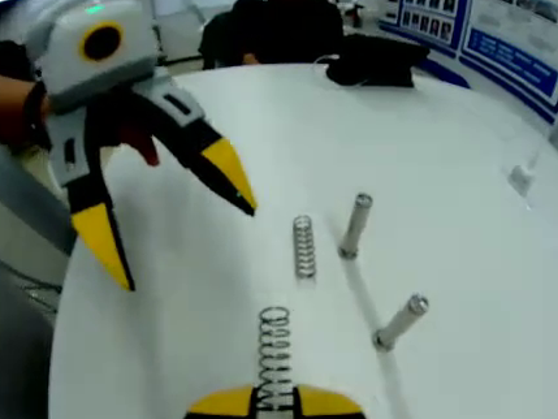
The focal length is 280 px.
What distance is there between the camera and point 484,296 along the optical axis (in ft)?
0.59

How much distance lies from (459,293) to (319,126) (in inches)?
10.79

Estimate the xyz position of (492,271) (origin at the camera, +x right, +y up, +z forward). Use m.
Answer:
(0.206, -0.049, 0.200)

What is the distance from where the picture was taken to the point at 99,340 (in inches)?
5.96

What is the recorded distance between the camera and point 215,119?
15.20 inches

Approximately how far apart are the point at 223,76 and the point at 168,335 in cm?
55.9

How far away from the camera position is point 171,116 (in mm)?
157

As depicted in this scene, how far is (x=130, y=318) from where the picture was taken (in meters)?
0.17

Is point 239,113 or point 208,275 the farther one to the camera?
point 239,113

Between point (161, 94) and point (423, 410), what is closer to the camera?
point (423, 410)

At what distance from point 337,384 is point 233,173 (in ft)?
0.46

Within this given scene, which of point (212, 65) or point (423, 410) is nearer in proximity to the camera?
point (423, 410)

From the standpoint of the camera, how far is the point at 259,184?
273mm

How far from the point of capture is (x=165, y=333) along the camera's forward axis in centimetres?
16.0

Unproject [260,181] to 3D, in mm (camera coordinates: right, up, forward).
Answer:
(-18, 28, 275)

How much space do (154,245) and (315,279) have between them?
13.7 centimetres

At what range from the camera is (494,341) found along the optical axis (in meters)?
0.15

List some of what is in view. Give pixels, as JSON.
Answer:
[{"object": "spring", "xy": [272, 346]}]
